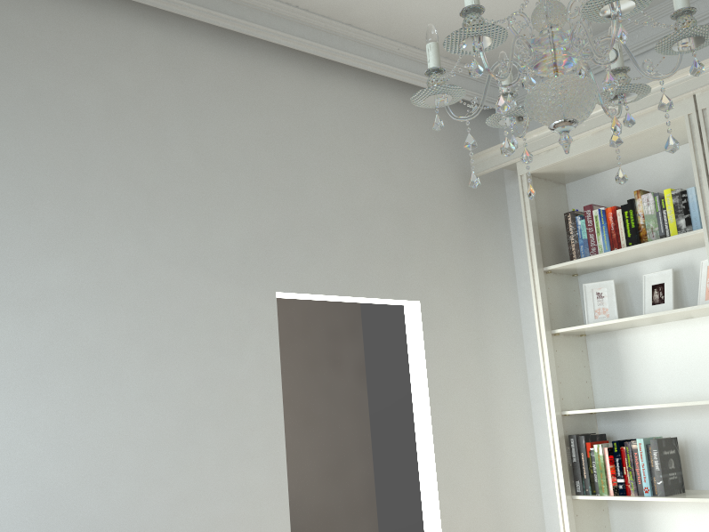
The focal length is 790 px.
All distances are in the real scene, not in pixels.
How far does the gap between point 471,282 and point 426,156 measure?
737 millimetres

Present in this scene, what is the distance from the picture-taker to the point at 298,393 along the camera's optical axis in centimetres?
545

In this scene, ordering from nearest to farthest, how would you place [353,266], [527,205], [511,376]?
[353,266] < [527,205] < [511,376]

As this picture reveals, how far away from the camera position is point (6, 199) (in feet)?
9.21

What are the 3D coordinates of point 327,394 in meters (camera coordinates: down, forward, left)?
(0.92, 5.62, 0.19)

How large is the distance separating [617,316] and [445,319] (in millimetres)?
853

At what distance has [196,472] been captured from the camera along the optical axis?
121 inches

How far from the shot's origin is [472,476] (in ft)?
13.3

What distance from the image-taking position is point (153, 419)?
9.83 ft

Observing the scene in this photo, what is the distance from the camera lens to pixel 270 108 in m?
3.70

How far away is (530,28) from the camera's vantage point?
1.79 metres

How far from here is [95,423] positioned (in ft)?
9.34

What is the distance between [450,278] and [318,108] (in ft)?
3.78

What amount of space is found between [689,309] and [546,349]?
2.41 feet

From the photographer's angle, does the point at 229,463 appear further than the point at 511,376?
No

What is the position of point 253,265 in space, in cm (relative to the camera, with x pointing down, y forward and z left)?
(0, 345, 44)

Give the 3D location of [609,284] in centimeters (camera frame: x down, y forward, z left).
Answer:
(9, 404, -129)

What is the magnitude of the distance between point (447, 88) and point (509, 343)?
9.58 ft

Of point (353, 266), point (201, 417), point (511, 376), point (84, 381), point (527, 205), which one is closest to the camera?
point (84, 381)

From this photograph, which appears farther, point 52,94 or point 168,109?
point 168,109

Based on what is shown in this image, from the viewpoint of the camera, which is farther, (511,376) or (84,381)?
(511,376)

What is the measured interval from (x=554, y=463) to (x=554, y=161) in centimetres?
151

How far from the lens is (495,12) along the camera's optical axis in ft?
12.9
